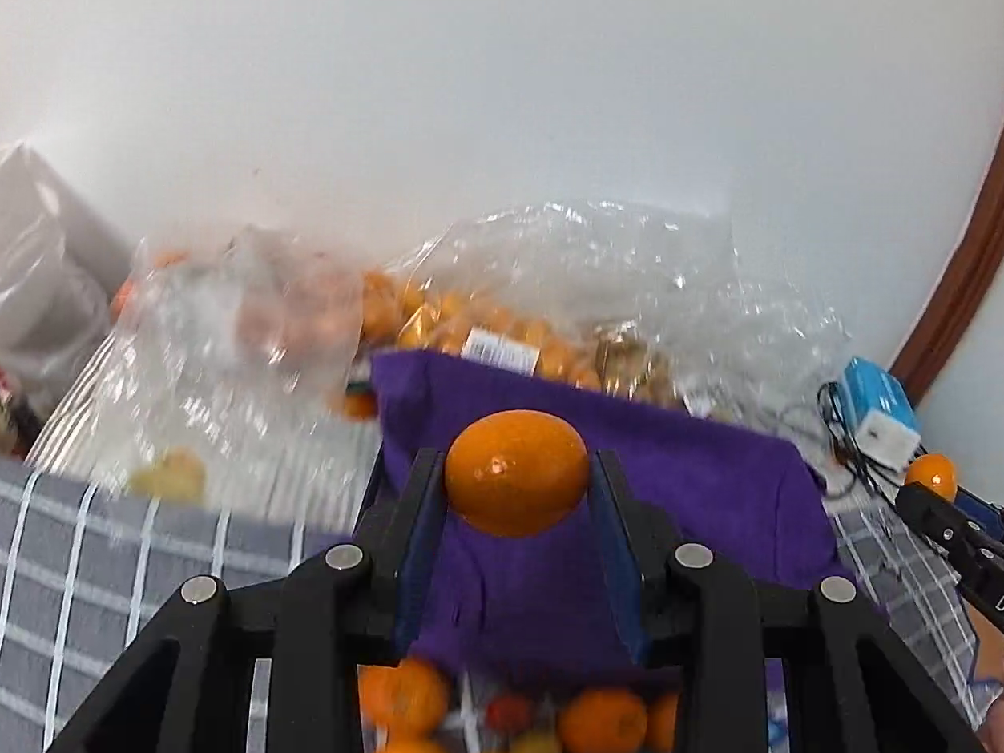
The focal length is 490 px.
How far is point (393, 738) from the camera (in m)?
0.151
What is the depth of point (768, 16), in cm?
34.7
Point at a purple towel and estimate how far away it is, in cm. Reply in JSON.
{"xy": [518, 610], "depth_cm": 23.5}
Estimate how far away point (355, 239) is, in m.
0.434
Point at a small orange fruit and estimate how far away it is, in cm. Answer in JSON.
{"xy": [518, 466], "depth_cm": 10.5}
